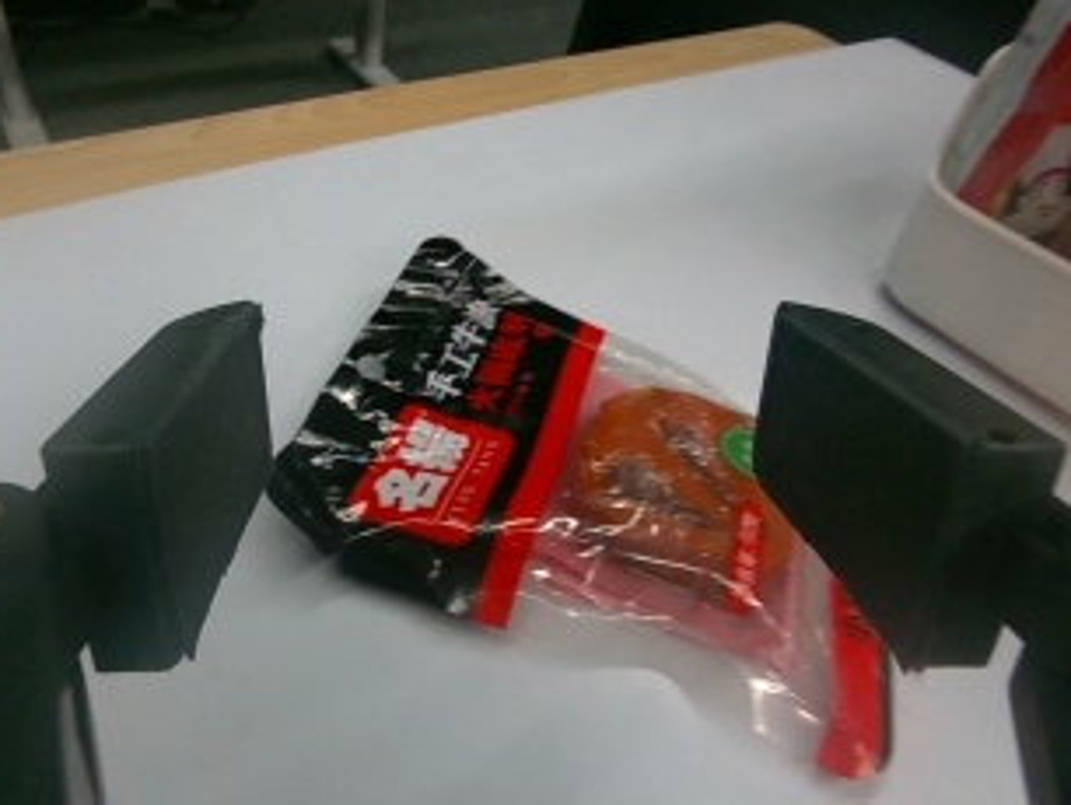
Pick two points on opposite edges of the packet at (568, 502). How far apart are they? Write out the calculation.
Real size ≈ 15.5 cm
Opposite edges: (338, 372), (886, 681)
Apparent size = √((886 - 338)² + (681 - 372)²) = 629 px
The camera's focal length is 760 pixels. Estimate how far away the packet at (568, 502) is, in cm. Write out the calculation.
Distance = focal length × real size / apparent size = 760 × 15.5 / 629 = 18.7 cm
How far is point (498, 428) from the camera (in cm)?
20.8
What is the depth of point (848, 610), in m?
0.19
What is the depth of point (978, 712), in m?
0.18
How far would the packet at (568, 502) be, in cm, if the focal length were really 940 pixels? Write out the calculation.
Distance = focal length × real size / apparent size = 940 × 15.5 / 629 = 23.2 cm
